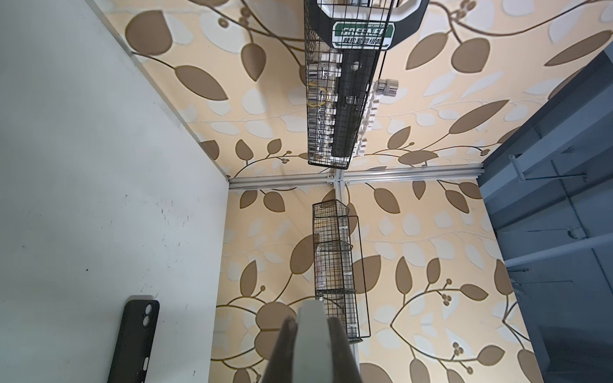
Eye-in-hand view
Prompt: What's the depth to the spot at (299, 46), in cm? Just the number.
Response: 48.0

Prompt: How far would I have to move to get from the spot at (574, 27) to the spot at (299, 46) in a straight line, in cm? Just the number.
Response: 52.7

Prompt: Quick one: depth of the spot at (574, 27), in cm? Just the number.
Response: 45.5

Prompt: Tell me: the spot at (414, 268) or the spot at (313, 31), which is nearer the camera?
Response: spot at (313, 31)

